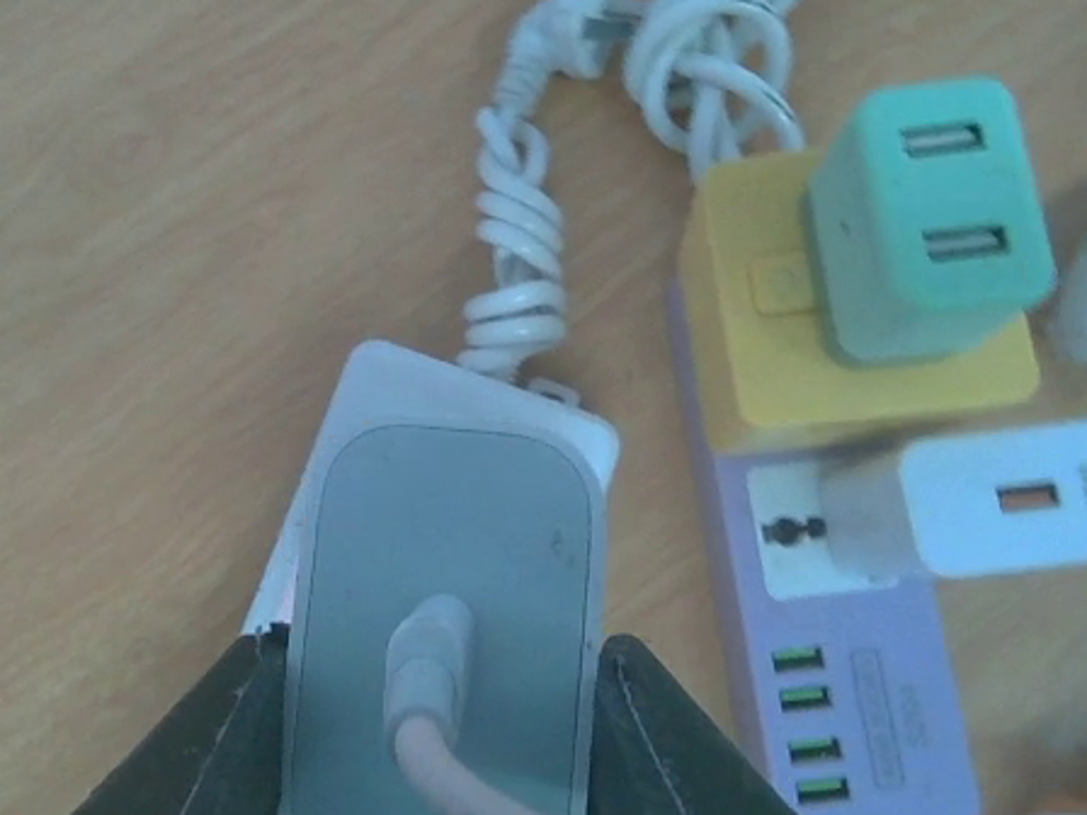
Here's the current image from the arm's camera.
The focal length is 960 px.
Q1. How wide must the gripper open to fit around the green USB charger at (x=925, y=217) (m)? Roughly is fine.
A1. I'd say 0.04 meters.

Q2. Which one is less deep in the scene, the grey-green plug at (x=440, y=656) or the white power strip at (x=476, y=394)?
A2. The nearer one is the grey-green plug.

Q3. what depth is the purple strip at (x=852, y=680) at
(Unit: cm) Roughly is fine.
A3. Around 24 centimeters.

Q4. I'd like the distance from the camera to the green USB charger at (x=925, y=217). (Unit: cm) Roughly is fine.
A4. I'd estimate 15 centimeters.

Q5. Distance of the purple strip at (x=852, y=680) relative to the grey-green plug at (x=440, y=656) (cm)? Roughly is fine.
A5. That's roughly 20 centimeters.

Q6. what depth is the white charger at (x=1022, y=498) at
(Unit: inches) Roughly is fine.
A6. It's about 8 inches away.

